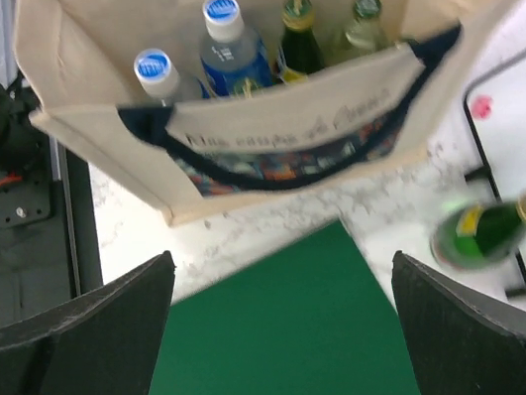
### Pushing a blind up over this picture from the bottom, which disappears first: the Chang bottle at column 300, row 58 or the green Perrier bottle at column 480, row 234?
the green Perrier bottle

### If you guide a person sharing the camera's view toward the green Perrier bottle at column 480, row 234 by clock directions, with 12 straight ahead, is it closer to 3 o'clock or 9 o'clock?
3 o'clock

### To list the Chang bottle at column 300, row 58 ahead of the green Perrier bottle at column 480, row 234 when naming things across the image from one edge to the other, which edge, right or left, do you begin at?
left

